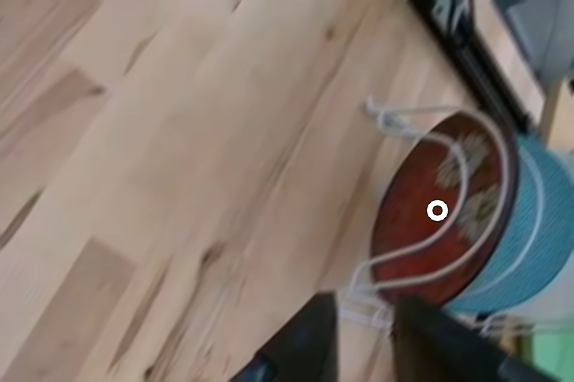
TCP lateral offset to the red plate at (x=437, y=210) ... 11 centimetres right
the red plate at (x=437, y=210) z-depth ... 50 centimetres
